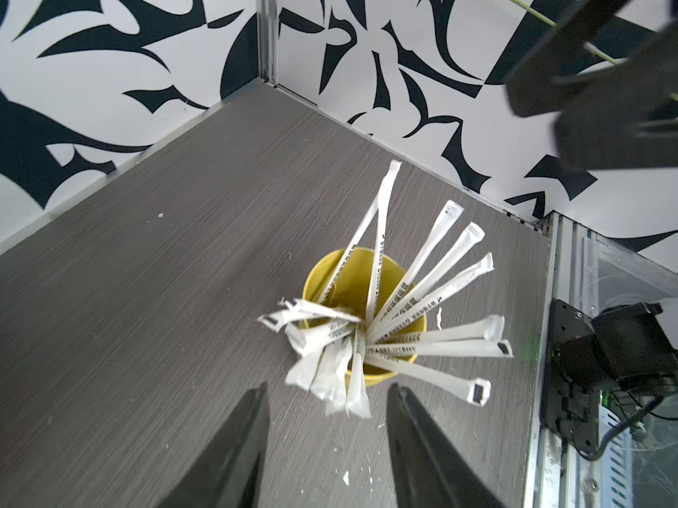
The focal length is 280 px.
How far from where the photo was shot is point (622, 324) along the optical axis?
35.6 centimetres

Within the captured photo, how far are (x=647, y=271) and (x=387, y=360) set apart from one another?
26.07 inches

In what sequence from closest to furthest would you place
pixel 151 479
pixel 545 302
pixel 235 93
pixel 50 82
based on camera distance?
pixel 151 479 → pixel 50 82 → pixel 545 302 → pixel 235 93

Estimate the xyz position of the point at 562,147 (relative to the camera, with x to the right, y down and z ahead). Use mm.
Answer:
(66, -29, 87)

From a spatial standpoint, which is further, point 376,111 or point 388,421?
point 376,111

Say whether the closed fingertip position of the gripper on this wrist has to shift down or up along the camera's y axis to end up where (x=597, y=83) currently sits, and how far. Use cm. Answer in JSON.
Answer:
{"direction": "up", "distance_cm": 9.1}

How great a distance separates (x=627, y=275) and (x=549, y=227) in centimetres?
14.8

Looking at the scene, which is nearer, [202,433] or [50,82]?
[202,433]

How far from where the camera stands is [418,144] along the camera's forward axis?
0.66 meters

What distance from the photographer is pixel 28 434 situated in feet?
0.91

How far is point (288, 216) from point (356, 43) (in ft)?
1.25

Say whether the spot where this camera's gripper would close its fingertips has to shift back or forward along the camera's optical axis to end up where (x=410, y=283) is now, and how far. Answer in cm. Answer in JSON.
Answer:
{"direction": "forward", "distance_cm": 18.0}

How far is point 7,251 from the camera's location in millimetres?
354

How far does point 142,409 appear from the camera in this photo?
1.012ft

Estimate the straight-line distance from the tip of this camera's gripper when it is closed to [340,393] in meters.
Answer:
0.07

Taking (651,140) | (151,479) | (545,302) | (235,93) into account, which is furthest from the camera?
(235,93)

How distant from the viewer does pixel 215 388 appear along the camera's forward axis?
335 millimetres

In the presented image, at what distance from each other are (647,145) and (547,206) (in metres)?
0.66

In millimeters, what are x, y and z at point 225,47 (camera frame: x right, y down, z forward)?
(-230, -389, 545)

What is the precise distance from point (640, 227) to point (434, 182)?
0.39 metres

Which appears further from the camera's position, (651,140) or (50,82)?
(50,82)

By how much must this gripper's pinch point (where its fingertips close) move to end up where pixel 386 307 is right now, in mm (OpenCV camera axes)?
(52, 2, 192)

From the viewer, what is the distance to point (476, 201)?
600mm

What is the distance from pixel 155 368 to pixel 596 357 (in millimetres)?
554

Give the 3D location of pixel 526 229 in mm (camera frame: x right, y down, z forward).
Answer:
(372, -46, 589)

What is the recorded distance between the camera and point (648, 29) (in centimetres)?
39.5

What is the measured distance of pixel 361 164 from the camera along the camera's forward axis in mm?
585
